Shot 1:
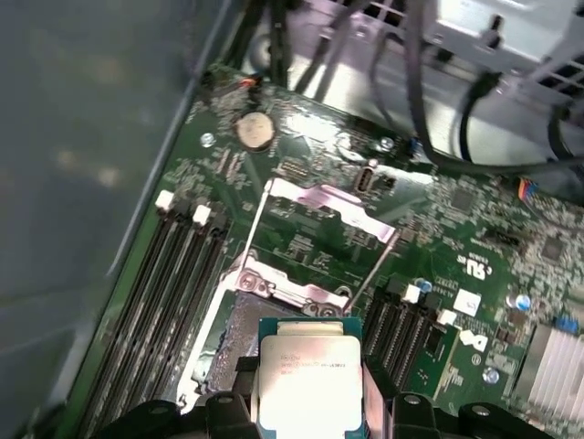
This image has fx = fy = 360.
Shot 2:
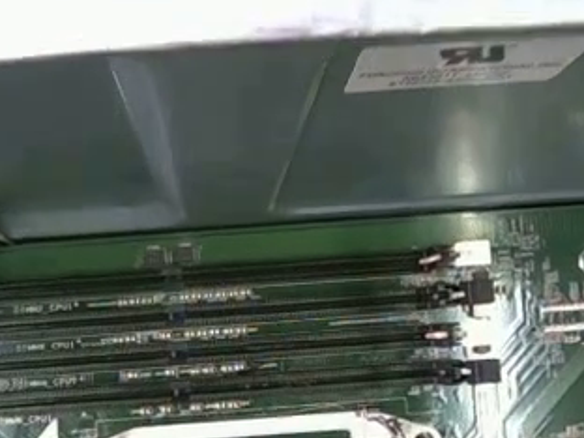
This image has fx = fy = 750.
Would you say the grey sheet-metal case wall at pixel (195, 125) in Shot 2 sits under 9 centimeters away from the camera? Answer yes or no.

no

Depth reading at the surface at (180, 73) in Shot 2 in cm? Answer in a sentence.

Measured from the camera, the surface at (180, 73) in Shot 2 is 10.1 centimeters away.

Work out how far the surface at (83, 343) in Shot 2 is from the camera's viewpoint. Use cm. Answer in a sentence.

The distance between the lens and the surface at (83, 343) in Shot 2 is 19.7 centimeters.

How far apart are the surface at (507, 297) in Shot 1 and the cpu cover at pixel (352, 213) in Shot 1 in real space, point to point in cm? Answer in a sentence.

The Euclidean distance from the surface at (507, 297) in Shot 1 to the cpu cover at pixel (352, 213) in Shot 1 measures 9.8 centimeters.

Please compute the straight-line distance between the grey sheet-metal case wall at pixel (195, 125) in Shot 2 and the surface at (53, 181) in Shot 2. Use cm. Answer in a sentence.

The actual distance between the grey sheet-metal case wall at pixel (195, 125) in Shot 2 and the surface at (53, 181) in Shot 2 is close to 4.6 centimeters.

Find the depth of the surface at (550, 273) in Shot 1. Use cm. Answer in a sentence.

As far as I can tell, the surface at (550, 273) in Shot 1 is 20.3 centimeters from the camera.

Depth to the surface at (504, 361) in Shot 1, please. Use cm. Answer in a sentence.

From the lens, the surface at (504, 361) in Shot 1 is about 20.0 centimeters away.

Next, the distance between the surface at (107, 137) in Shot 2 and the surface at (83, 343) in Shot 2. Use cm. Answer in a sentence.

The estimated distance from the surface at (83, 343) in Shot 2 to the surface at (107, 137) in Shot 2 is 8.9 centimeters.

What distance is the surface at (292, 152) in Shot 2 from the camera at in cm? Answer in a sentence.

Measured from the camera, the surface at (292, 152) in Shot 2 is 14.2 centimeters away.

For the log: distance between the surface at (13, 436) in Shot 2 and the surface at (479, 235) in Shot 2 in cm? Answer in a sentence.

Taking depth into account, the surface at (13, 436) in Shot 2 and the surface at (479, 235) in Shot 2 are 14.1 centimeters apart.

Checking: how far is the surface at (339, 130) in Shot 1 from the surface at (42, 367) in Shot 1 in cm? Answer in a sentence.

Between the surface at (339, 130) in Shot 1 and the surface at (42, 367) in Shot 1, the distance is 19.0 centimeters.

